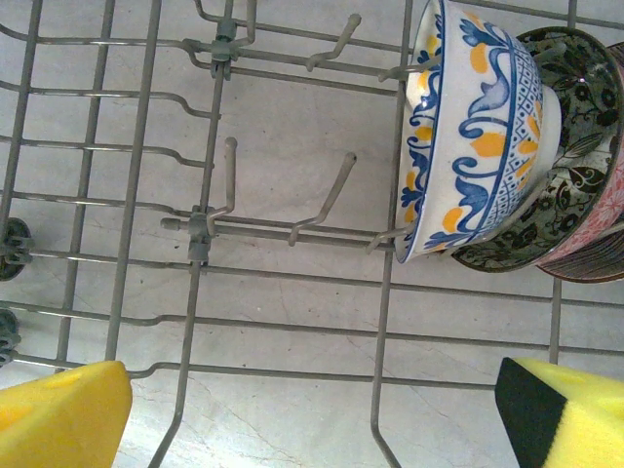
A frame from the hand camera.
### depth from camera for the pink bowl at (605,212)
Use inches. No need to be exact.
around 6 inches

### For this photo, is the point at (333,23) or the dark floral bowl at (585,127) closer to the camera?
the dark floral bowl at (585,127)

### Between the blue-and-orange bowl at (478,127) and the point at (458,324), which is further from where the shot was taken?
the point at (458,324)

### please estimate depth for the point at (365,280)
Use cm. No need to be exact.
around 25 centimetres

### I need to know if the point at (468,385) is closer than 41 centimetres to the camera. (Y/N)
Y

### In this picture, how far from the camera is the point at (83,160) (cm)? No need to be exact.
around 24 centimetres

